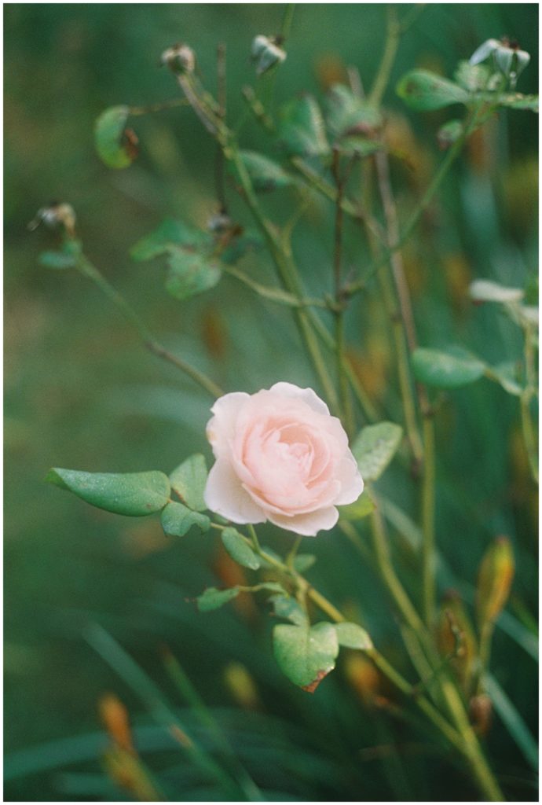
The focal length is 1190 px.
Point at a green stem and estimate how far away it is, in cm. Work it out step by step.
Pixel: (284, 275)
Edges: (232, 142), (335, 410)
Size in pixels = sqrt((335 - 232)**2 + (410 - 142)**2) = 287 px
True size ~ 14.1 cm
Depth = focal length * true size / size in pixels = 1190 * 14.1 / 287 = 58.5 cm
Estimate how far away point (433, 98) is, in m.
0.553
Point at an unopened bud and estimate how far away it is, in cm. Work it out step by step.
Pixel: (495, 580)
Edges: (481, 626), (503, 537)
Size in pixels = sqrt((503 - 481)**2 + (626 - 537)**2) = 92 px
True size ~ 4.8 cm
Depth = focal length * true size / size in pixels = 1190 * 4.8 / 92 = 62.1 cm
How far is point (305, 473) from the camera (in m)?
0.465
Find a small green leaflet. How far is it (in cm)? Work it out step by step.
Pixel: (115, 490)
Edges: (45, 478), (169, 498)
Size in pixels = sqrt((169 - 45)**2 + (498 - 478)**2) = 126 px
True size ~ 4.9 cm
Depth = focal length * true size / size in pixels = 1190 * 4.9 / 126 = 46.3 cm
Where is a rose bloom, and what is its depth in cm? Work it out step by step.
Pixel: (279, 461)
Edges: (211, 410), (351, 502)
Size in pixels = sqrt((351 - 211)**2 + (502 - 410)**2) = 168 px
True size ~ 6.5 cm
Depth = focal length * true size / size in pixels = 1190 * 6.5 / 168 = 46.0 cm
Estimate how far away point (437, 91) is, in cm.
55.3
